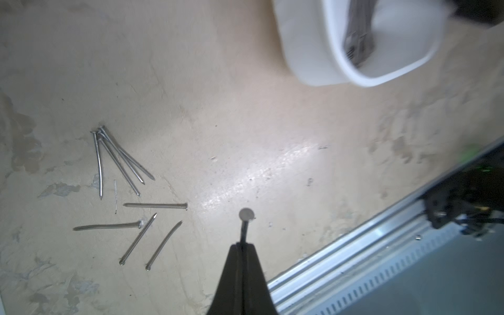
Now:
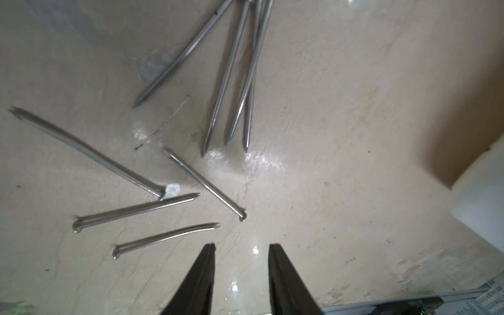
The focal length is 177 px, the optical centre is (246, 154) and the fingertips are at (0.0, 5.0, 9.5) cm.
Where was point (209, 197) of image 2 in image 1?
[162, 211]
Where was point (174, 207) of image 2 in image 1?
[152, 227]
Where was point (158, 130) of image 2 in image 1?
[116, 200]
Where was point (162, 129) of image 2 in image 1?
[117, 198]
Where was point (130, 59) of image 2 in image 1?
[89, 185]
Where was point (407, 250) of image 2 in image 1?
[357, 138]
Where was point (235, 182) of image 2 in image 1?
[166, 195]
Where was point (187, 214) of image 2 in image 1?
[161, 226]
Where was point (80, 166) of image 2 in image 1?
[105, 234]
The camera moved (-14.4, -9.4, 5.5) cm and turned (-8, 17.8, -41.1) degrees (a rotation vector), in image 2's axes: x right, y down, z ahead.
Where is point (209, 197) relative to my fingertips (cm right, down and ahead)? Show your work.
Match in image 1: (162, 211)
Lens distortion: small
With the camera's turn undone = (162, 211) rotated by (8, -17.8, 41.1) degrees = (72, 90)
Disparity in x = 72 - 209 = -137 px
Pixels from centre = 72 - 246 = -174 px
Depth = (focal length * move right - pixels from centre * move ahead) / disparity = (177 * (-14.4) - (-174) * 5.5) / (-137) = (-2548.8 - (-957)) / (-137) = -1591.8 / (-137) = 11.6 cm
Right of the camera = (x - centre x) * depth / focal length = (209 - 246) * 11.6 / 177 = -2.4 cm
Down from the camera = (y - centre y) * depth / focal length = (197 - 154) * 11.6 / 177 = 2.8 cm
From the fingertips = (right, down, depth) - fingertips = (-2.4, 2.8, 11.6) - (0.0, 5.0, 9.5) = (-2.4, -2.2, 2.1) cm
Would closing now pinch that exact spot? no
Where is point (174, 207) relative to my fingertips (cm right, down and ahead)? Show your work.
Match in image 1: (152, 227)
Lens distortion: small
With the camera's turn undone = (152, 227) rotated by (8, -17.8, 41.1) degrees = (46, 96)
Disparity in x = 46 - 174 = -128 px
Pixels from centre = 46 - 246 = -200 px
Depth = (focal length * move right - pixels from centre * move ahead) / disparity = (177 * (-14.4) - (-200) * 5.5) / (-128) = (-2548.8 - (-1100)) / (-128) = -1448.8 / (-128) = 11.3 cm
Right of the camera: about -4.6 cm
Down from the camera: about 3.2 cm
From the fingertips = (right, down, depth) - fingertips = (-4.6, 3.2, 11.3) - (0.0, 5.0, 9.5) = (-4.6, -1.8, 1.8) cm
Would closing now pinch that exact spot? no
